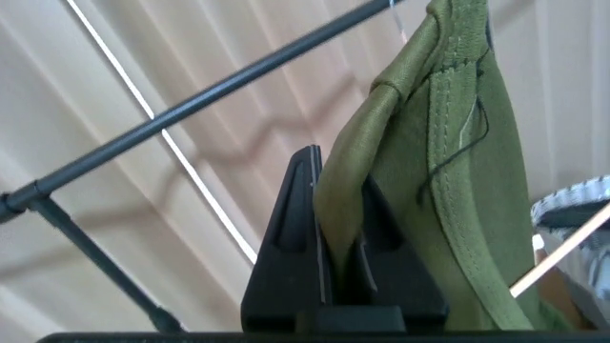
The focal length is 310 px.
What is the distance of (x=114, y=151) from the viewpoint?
36.4cm
